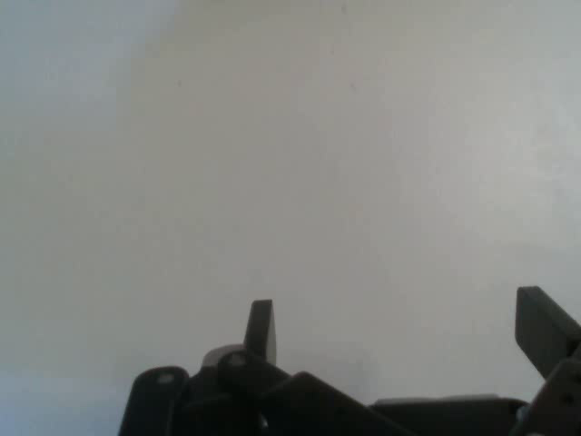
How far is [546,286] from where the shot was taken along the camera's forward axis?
327 millimetres

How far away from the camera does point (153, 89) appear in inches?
13.70

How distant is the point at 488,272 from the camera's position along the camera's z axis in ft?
1.08

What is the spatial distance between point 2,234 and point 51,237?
0.03 meters

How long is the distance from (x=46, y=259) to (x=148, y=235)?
64mm

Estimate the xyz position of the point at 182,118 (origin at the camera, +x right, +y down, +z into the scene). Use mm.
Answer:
(-68, -62, 345)

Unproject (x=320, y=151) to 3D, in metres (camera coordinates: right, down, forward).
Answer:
(0.018, -0.041, 0.340)

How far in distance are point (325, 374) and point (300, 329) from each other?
0.100 ft

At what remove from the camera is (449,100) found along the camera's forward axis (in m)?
0.34

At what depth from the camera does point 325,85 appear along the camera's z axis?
0.34 meters

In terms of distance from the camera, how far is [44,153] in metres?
0.35

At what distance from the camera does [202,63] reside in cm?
34.8

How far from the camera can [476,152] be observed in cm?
33.6

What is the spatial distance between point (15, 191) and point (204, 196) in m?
0.12

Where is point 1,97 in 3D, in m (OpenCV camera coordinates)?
(-0.184, -0.076, 0.351)

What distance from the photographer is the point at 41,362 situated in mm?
335

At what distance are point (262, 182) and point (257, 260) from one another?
48 mm

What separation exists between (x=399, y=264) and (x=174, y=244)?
138 mm
